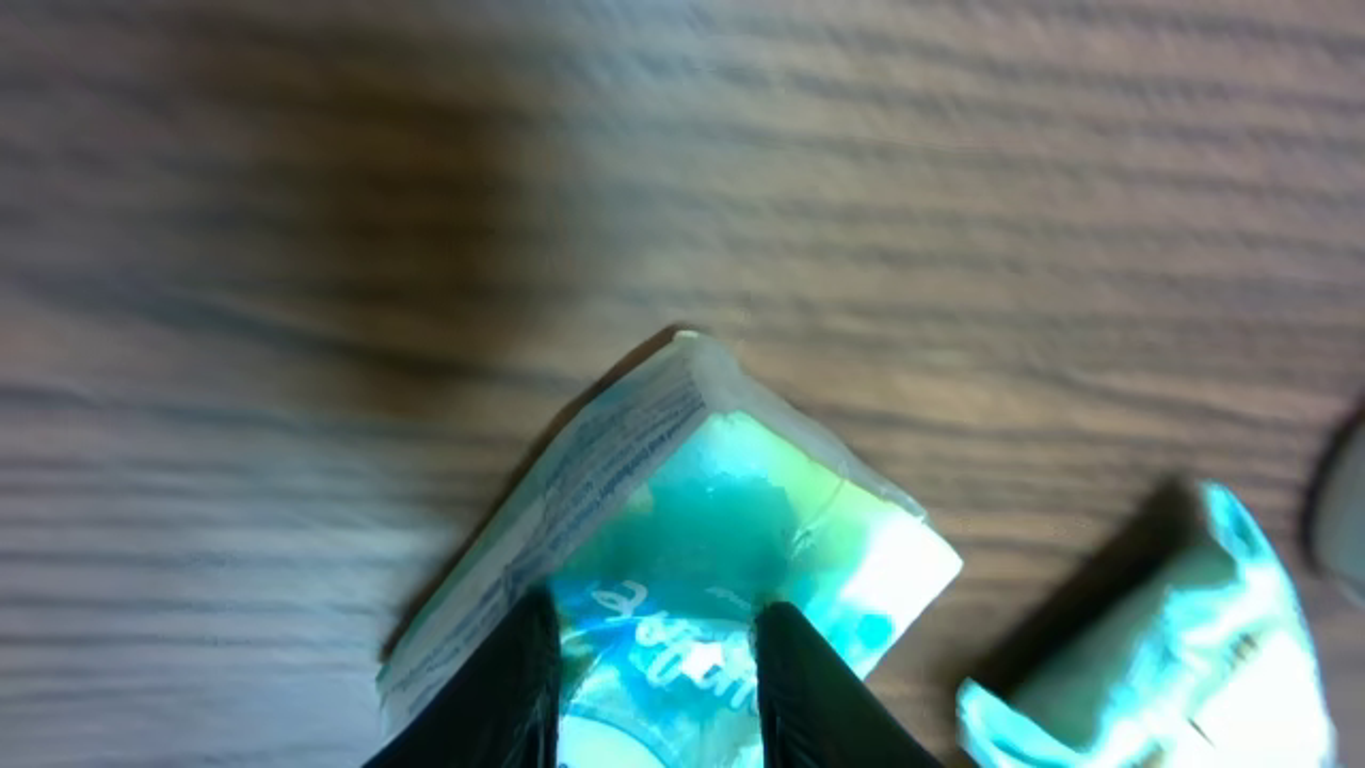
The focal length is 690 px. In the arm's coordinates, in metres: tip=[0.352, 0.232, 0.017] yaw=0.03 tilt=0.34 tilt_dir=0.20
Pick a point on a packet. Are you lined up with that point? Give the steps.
Packet: at (694, 510)
Going straight down, the gripper lands at: (675, 635)
Error right in the image ≈ 0.004 m
Error up in the image ≈ 0.018 m
Image right, in the arm's axes = (cos(yaw), sin(yaw)) = (cos(0.03), sin(0.03)) = (1.000, 0.030)
Image up, in the arm's axes = (-sin(yaw), cos(yaw)) = (-0.030, 1.000)
Move = error right · image right + error up · image up = 0.004 · (1.000, 0.030) + 0.018 · (-0.030, 1.000) = (0.003, 0.018) m
New position = tip + move = (0.352, 0.232) + (0.003, 0.018) = (0.355, 0.250) m
Distance to move = √(0.003² + 0.018²) = 0.018 m
Lined up (within 0.02 m)? 0.018 < 0.02, so yes
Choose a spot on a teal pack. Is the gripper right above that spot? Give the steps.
Teal pack: at (1182, 685)
Going straight down, the gripper lands at: (675, 635)
Error right in the image ≈ 0.095 m
Error up in the image ≈ -0.030 m
Image right, in the arm's axes = (cos(yaw), sin(yaw)) = (cos(0.03), sin(0.03)) = (1.000, 0.030)
Image up, in the arm's axes = (-sin(yaw), cos(yaw)) = (-0.030, 1.000)
Move = error right · image right + error up · image up = 0.095 · (1.000, 0.030) + (-0.030) · (-0.030, 1.000) = (0.096, -0.027) m
New position = tip + move = (0.352, 0.232) + (0.096, -0.027) = (0.448, 0.205) m
Distance to move = √(0.096² + (-0.027)²) = 0.100 m
Lined up (within 0.02 m)? 0.100 ≥ 0.02, so no
